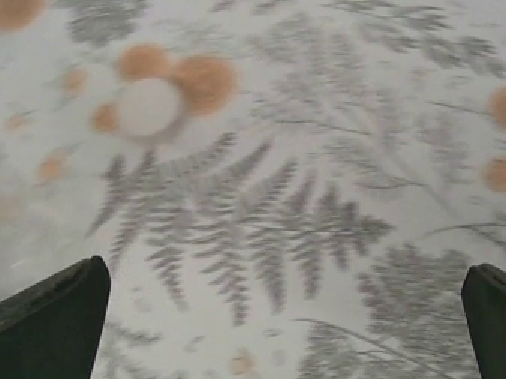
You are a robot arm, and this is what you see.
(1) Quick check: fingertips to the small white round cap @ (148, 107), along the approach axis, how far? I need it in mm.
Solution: Close to 167 mm.
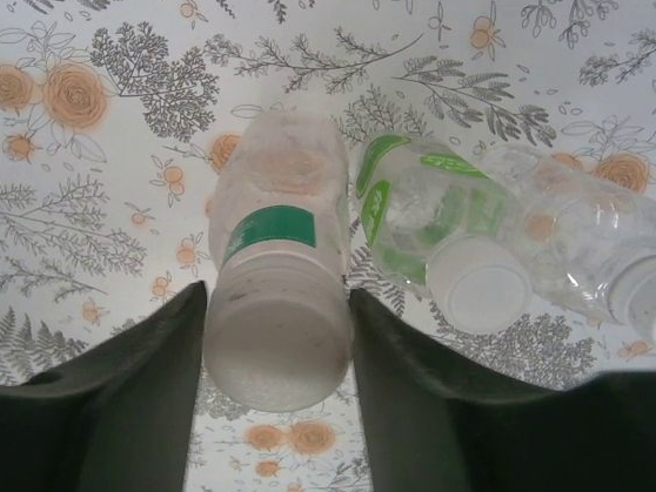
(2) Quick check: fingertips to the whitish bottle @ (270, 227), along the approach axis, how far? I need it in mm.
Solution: Close to 17 mm.
